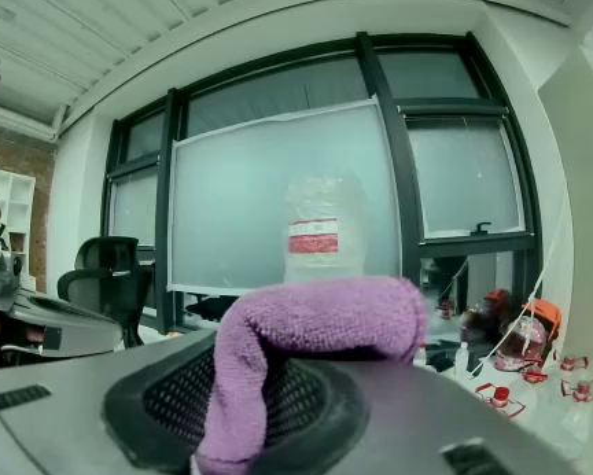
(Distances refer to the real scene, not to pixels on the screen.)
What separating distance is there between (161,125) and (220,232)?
4.291 ft

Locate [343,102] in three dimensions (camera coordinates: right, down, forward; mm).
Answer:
(365, -916, 1296)

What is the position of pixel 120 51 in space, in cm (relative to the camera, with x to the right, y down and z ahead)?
(-144.2, -166.1, 97.7)

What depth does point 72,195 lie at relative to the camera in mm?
1276

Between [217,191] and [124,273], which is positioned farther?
[217,191]

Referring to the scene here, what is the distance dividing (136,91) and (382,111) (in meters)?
2.078

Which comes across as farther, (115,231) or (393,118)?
(115,231)

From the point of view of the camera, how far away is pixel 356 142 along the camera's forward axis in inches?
48.51

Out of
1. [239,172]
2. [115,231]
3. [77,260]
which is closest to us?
[77,260]

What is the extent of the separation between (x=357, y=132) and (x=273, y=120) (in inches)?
22.27

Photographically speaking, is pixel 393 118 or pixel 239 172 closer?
pixel 393 118

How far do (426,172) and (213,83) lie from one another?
1.737 m

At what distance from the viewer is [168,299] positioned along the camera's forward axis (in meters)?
1.365

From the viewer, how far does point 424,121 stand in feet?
3.765

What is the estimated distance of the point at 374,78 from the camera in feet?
3.745

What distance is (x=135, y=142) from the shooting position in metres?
1.610

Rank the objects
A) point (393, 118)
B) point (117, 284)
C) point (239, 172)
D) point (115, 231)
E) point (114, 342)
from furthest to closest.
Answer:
point (115, 231) > point (239, 172) > point (393, 118) > point (117, 284) > point (114, 342)

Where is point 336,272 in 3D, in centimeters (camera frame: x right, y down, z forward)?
(11.7, 10.0, 60.8)

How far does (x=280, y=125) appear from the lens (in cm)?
130.9

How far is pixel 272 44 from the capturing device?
1188 millimetres

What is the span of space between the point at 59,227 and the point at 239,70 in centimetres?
243.1

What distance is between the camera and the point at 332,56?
1.304 m

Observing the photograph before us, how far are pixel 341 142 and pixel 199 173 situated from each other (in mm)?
1027
